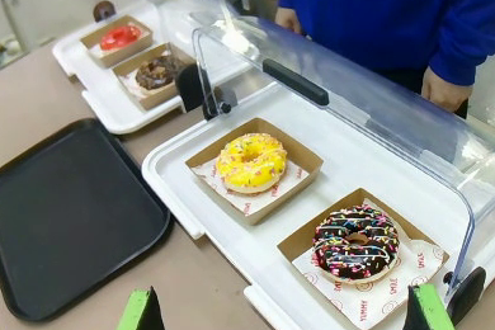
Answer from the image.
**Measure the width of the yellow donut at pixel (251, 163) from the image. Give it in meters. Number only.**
0.091

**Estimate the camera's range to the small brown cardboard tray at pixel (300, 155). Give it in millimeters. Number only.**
602

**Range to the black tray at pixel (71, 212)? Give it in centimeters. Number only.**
59.7

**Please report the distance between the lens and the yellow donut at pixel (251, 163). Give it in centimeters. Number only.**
58.5

